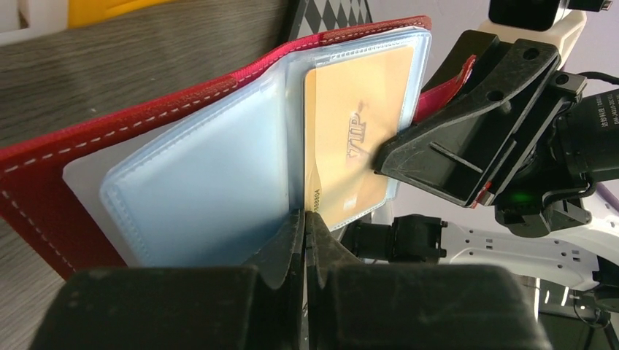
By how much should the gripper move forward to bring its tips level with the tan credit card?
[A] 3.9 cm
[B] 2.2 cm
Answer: B
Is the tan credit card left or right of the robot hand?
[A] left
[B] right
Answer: B
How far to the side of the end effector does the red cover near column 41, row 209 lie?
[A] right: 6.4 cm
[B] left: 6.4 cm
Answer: B
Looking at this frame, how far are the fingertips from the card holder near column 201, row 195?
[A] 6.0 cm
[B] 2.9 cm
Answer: A
